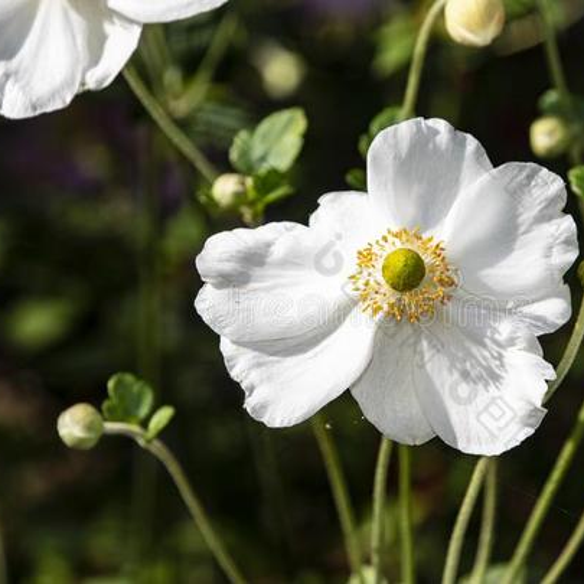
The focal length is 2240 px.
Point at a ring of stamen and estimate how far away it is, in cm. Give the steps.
Pixel: (403, 276)
Edge pixels: (351, 279), (453, 273)
Span in the image = sqrt((453 - 351)^2 + (279 - 273)^2) = 102 px
Real span ≈ 2.0 cm
Distance from the camera = focal length * real span / span in the image = 2240 * 2.0 / 102 = 43.9 cm
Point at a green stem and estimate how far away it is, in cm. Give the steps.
Pixel: (339, 493)
Edge pixels: (317, 416), (359, 573)
Span in the image = sqrt((359 - 317)^2 + (573 - 416)^2) = 163 px
Real span ≈ 3.3 cm
Distance from the camera = focal length * real span / span in the image = 2240 * 3.3 / 163 = 45.3 cm
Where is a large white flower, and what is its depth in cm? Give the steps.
Pixel: (404, 296)
Edge pixels: (222, 339), (574, 253)
Span in the image = sqrt((574 - 222)^2 + (339 - 253)^2) = 362 px
Real span ≈ 6.9 cm
Distance from the camera = focal length * real span / span in the image = 2240 * 6.9 / 362 = 42.7 cm
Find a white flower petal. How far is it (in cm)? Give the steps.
Pixel: (515, 241)
Edge pixels: (492, 170), (545, 332)
Span in the image = sqrt((545 - 492)^2 + (332 - 170)^2) = 170 px
Real span ≈ 3.2 cm
Distance from the camera = focal length * real span / span in the image = 2240 * 3.2 / 170 = 42.2 cm
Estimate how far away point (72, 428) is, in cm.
44.9
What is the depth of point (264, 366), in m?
0.425
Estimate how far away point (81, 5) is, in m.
0.452
